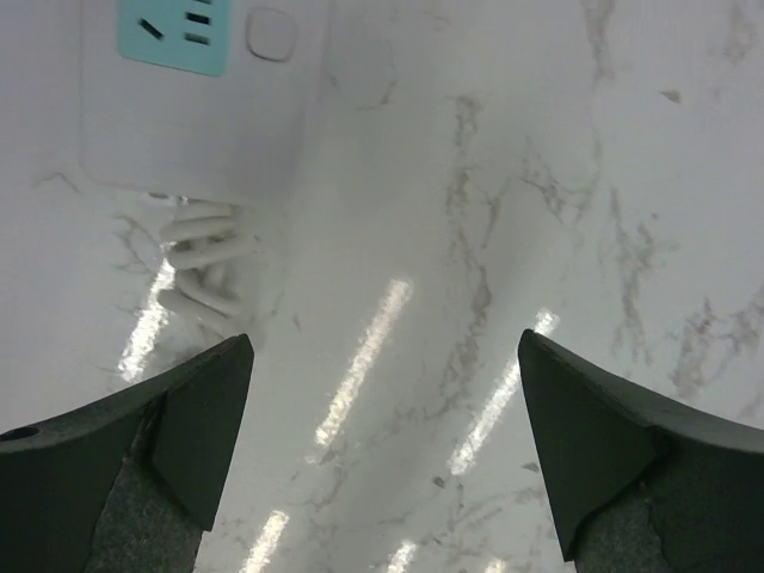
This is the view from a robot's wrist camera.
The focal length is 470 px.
- What is the current distance between the fingertips and the white power strip in centimetres? Just the number.
= 11.0
- how much do we shift the wrist sideways to center the fingers on the socket near (182, 35)
Report lengths in centimetres.
= 6.9 left
- Would the gripper still be short of the socket near (182, 35) after advancing 10 centimetres in the direction it points? Return a boolean.
= False
